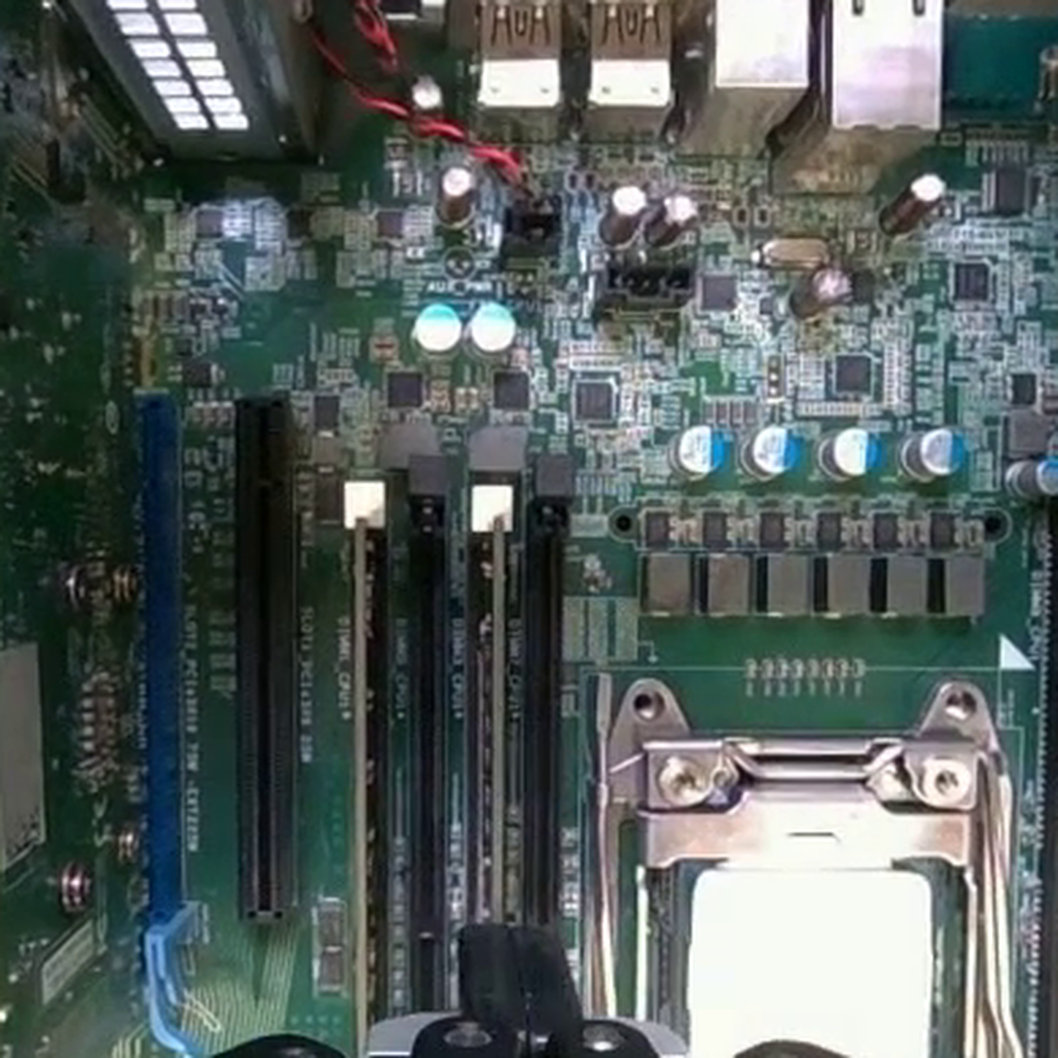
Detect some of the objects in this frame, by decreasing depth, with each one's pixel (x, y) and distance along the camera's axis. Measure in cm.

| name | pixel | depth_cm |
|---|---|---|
| black RAM slot | [267, 703] | 18.8 |
| black expansion slot | [427, 790] | 18.8 |
| black RAM slot | [478, 633] | 18.6 |
| black RAM slot | [375, 630] | 18.3 |
| black RAM slot | [543, 541] | 18.2 |

